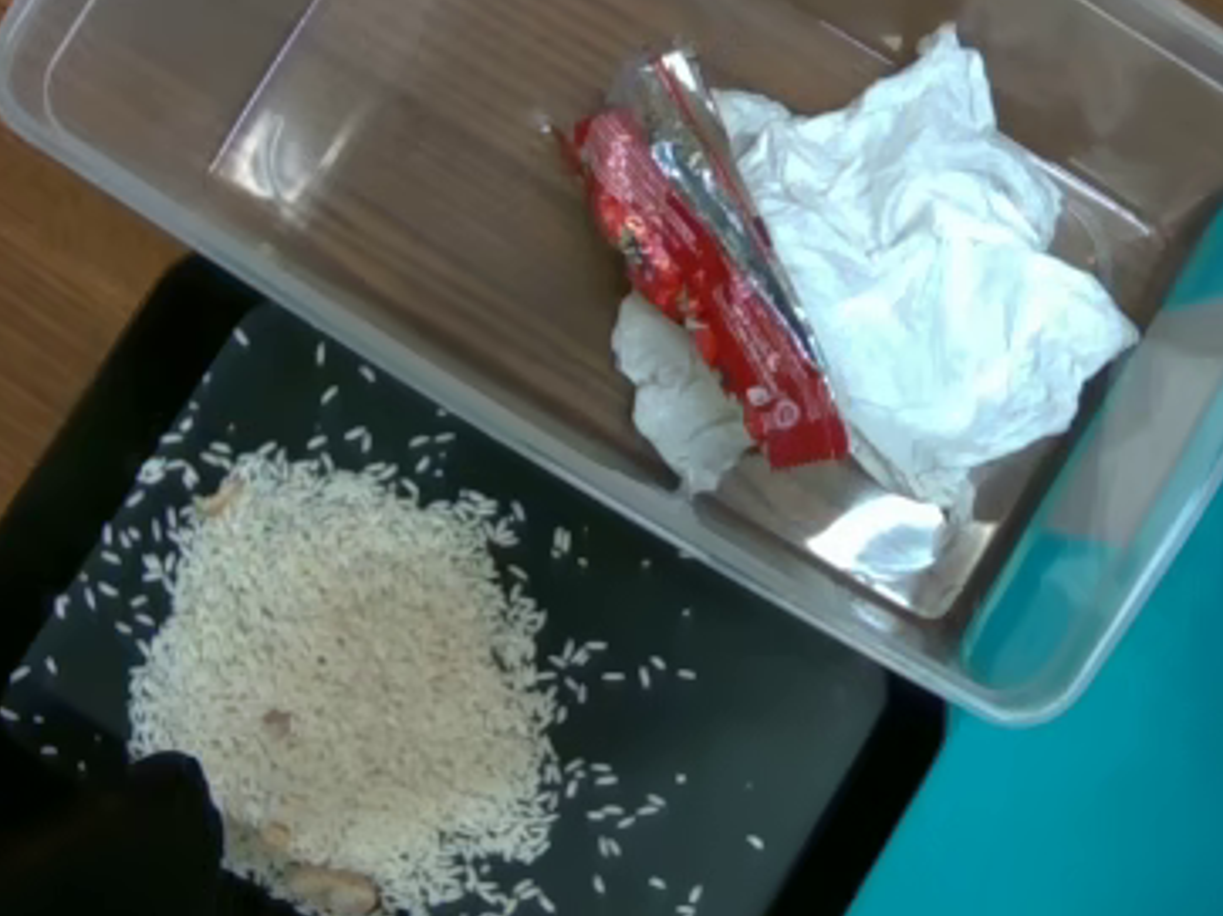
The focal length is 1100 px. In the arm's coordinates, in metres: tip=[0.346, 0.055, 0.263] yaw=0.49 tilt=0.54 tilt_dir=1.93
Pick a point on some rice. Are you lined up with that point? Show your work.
Rice: pixel (353, 647)
Spot straight below the gripper: (682, 595)
Error right in the image ≈ -0.106 m
Error up in the image ≈ -0.017 m
Image right, in the arm's axes = (cos(yaw), sin(yaw)) = (cos(0.49), sin(0.49)) = (0.882, 0.471)
Image up, in the arm's axes = (-sin(yaw), cos(yaw)) = (-0.471, 0.882)
Move = error right × image right + error up × image up = -0.106 × (0.882, 0.471) + (-0.017) × (-0.471, 0.882) = (-0.085, -0.065) m
New position = tip + move = (0.346, 0.055) + (-0.085, -0.065) = (0.261, -0.010) m
Length of the move = √((-0.085)² + (-0.065)²) = 0.107 m
Lined up (within 0.02 m)? 0.107 ≥ 0.02, so no
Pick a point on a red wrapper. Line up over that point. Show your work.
Red wrapper: pixel (690, 258)
Spot straight below the gripper: (682, 595)
Error right in the image ≈ 0.000 m
Error up in the image ≈ 0.102 m
Image right, in the arm's axes = (cos(yaw), sin(yaw)) = (cos(0.49), sin(0.49)) = (0.882, 0.471)
Image up, in the arm's axes = (-sin(yaw), cos(yaw)) = (-0.471, 0.882)
Move = error right × image right + error up × image up = 0.000 × (0.882, 0.471) + 0.102 × (-0.471, 0.882) = (-0.048, 0.090) m
New position = tip + move = (0.346, 0.055) + (-0.048, 0.090) = (0.298, 0.145) m
Length of the move = √((-0.048)² + 0.090²) = 0.102 m
Lined up before the move (within 0.02 m)? 0.102 ≥ 0.02, so no
